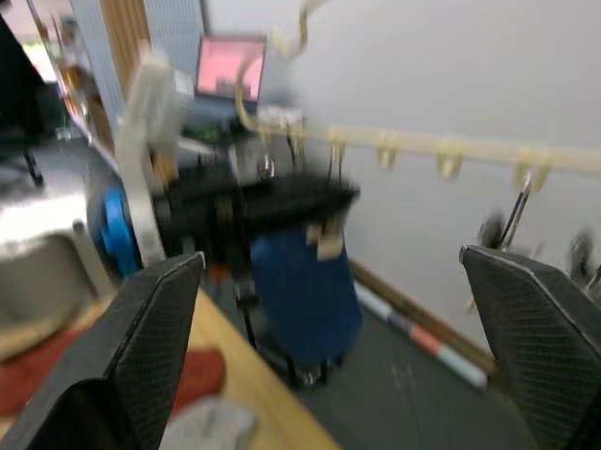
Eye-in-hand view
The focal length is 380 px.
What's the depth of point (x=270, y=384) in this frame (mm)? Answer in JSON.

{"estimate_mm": 370}

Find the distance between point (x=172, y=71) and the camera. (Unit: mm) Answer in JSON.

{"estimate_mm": 164}

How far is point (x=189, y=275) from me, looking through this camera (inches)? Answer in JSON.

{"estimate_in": 3.7}

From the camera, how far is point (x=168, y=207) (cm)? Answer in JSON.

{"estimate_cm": 18.0}

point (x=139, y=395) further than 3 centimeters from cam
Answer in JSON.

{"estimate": true}

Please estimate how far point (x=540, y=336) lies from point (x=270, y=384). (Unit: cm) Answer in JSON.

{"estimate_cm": 33.7}

